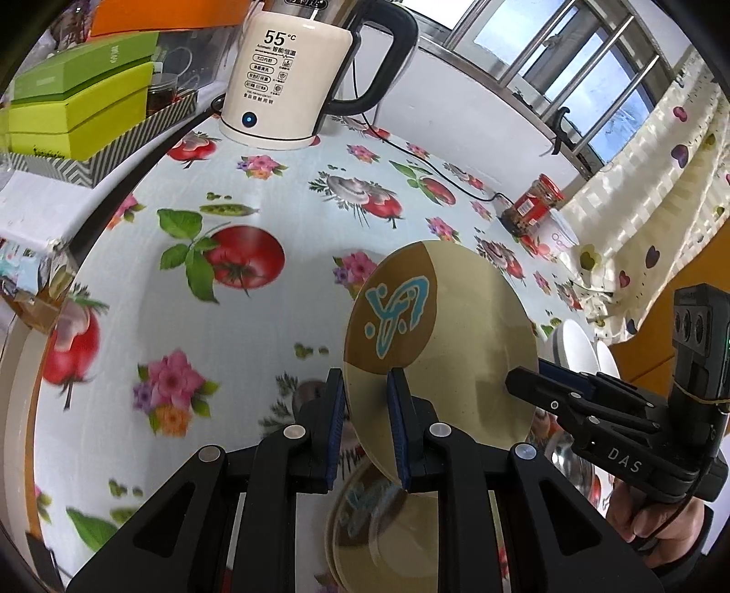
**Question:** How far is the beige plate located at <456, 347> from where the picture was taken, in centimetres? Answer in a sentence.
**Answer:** From the viewpoint of this photo, the beige plate located at <456, 347> is 16.0 cm away.

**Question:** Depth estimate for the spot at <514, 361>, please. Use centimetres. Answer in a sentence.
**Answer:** From the lens, the spot at <514, 361> is about 17.4 cm away.

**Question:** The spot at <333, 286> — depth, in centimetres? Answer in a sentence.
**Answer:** The spot at <333, 286> is at a depth of 23.4 cm.

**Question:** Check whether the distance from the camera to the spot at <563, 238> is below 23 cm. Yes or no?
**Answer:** No.

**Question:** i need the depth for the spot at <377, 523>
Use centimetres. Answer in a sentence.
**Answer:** The camera is separated from the spot at <377, 523> by 13.8 cm.

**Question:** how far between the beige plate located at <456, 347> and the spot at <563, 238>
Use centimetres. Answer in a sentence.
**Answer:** Between the beige plate located at <456, 347> and the spot at <563, 238>, the distance is 50.2 cm.

